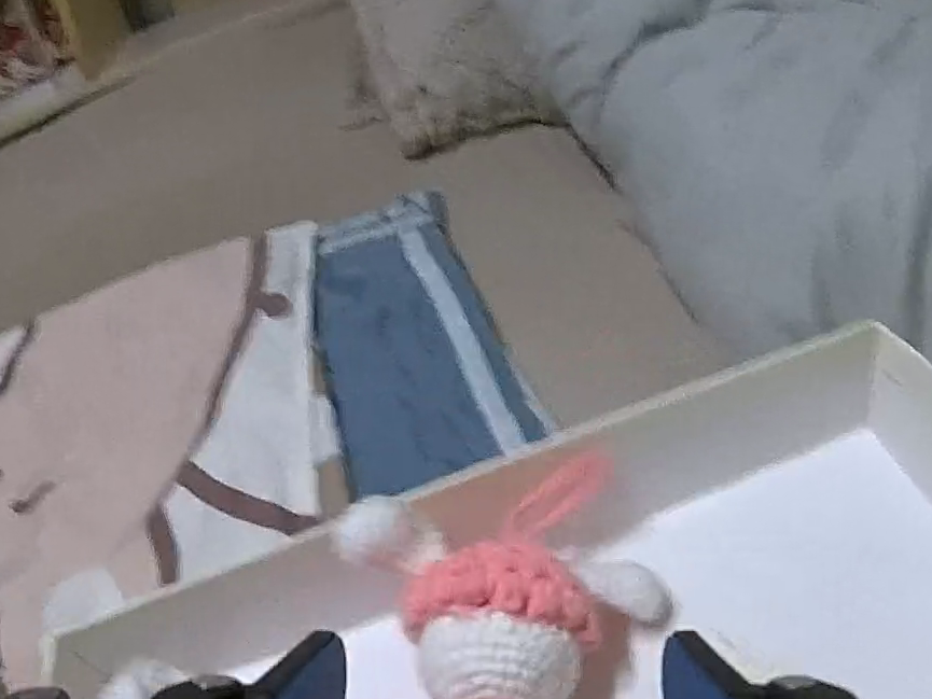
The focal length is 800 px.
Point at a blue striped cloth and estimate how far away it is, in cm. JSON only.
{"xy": [430, 397], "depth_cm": 35.7}
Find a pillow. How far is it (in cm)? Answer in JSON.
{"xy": [448, 72], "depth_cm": 56.4}
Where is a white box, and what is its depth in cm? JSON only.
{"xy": [831, 515], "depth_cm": 26.6}
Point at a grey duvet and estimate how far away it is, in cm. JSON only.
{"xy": [909, 28], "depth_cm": 31.2}
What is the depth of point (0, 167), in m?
0.768
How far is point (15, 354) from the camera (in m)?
0.450
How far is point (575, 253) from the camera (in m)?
0.455
